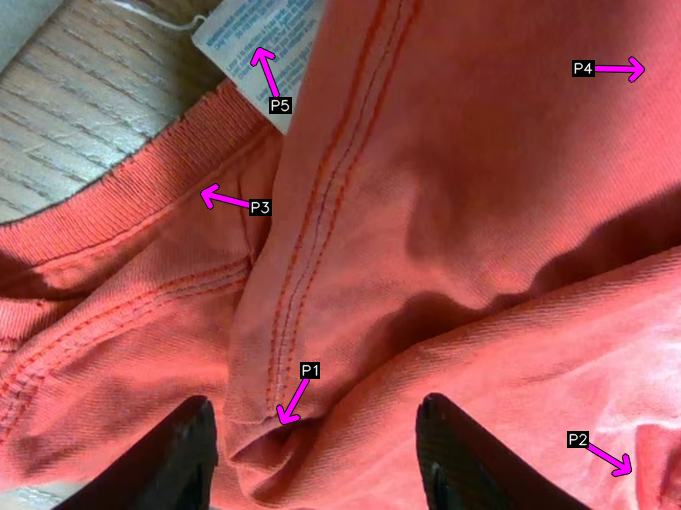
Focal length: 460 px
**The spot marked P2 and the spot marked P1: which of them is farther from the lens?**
spot marked P2

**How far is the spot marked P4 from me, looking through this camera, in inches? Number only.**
4.2

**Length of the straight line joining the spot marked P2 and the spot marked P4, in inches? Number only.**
5.8

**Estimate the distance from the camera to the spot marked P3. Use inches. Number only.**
4.5

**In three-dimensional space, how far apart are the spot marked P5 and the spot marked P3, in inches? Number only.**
1.4

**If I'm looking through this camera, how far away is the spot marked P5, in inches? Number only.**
4.1

